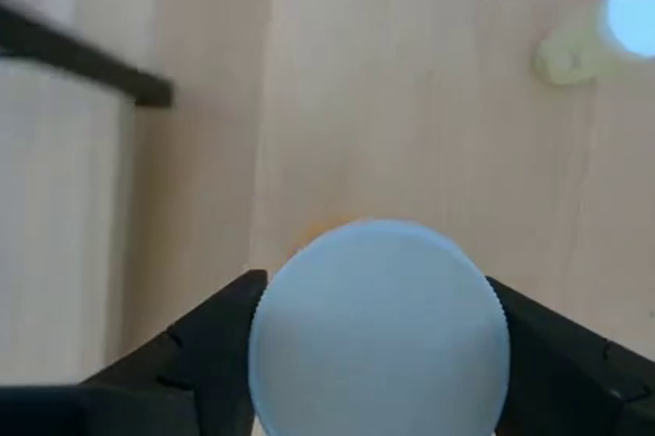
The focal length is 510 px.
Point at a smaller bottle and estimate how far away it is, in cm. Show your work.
Position in the image: (624, 30)
Edges: (595, 5), (637, 62)
Size in the image = √((637 − 595)² + (62 − 5)²) = 71 px
Physical size ≈ 2.2 cm
Distance from the camera = focal length × physical size ÷ size in the image = 510 × 2.2 ÷ 71 = 15.8 cm
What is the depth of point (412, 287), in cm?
8.3
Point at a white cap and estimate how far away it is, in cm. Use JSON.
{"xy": [378, 348], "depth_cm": 8.2}
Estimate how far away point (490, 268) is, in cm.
21.7
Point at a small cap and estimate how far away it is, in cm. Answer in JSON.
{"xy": [647, 3], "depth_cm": 15.0}
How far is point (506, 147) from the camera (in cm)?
21.4
